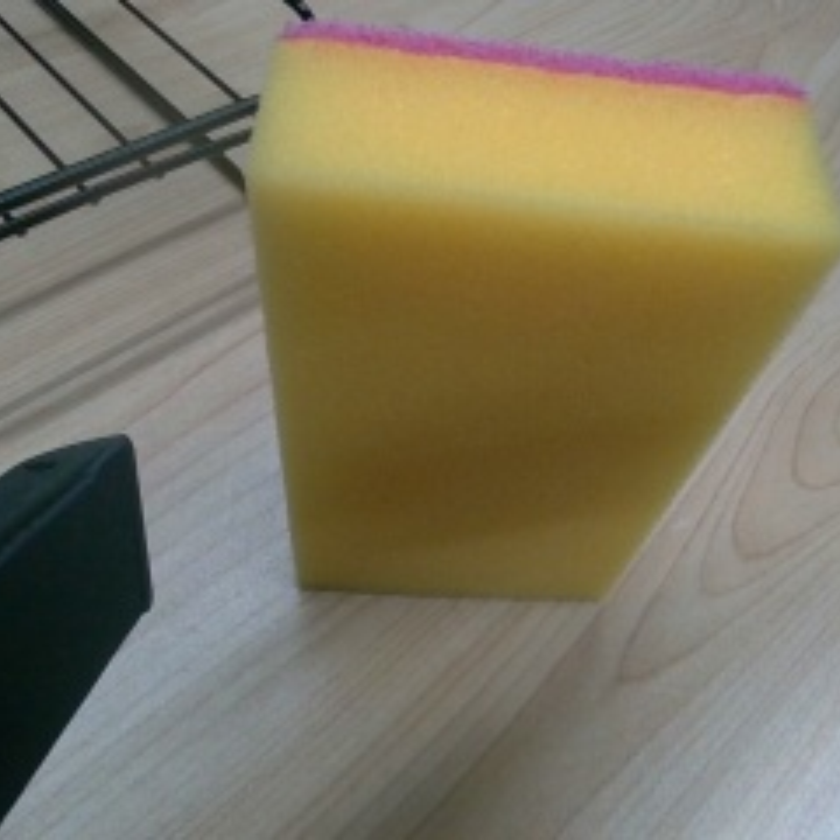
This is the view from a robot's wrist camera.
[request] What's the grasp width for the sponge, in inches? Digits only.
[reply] 2.6
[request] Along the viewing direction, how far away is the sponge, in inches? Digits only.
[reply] 3.4
